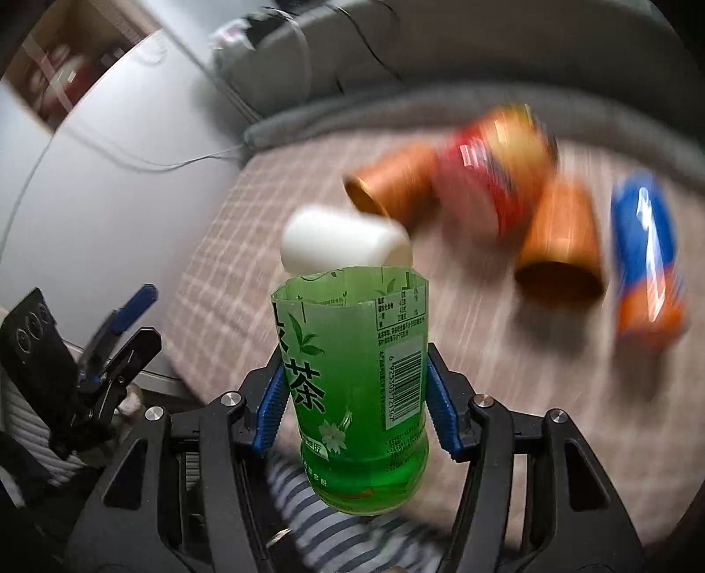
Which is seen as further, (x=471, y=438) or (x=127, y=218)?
(x=127, y=218)

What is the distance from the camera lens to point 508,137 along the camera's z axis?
146 millimetres

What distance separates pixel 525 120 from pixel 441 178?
86 millimetres

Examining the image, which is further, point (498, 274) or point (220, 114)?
point (220, 114)

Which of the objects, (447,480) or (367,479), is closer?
(367,479)

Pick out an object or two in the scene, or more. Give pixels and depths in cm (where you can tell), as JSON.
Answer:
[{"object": "green cut-off bottle cup", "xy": [352, 383], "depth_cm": 8.5}, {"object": "blue-orange can", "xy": [648, 260]}, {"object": "red noodle cup", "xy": [493, 167], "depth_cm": 14.3}]

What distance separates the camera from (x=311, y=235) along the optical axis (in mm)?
199

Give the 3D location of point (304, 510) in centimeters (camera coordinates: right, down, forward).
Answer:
(-4.1, 19.4, 16.4)

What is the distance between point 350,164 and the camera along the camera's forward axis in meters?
0.334

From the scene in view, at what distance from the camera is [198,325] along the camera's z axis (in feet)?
1.101

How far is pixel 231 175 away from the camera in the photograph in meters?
0.537

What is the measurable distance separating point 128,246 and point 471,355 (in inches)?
22.02

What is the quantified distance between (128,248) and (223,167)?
0.883 ft

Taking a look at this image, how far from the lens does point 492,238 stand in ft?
0.627

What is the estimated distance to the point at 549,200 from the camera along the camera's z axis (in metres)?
0.146

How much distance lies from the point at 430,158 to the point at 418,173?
0.021 meters

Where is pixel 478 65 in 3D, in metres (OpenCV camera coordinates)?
(0.150, -0.256, 0.225)

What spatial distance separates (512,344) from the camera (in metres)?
0.164
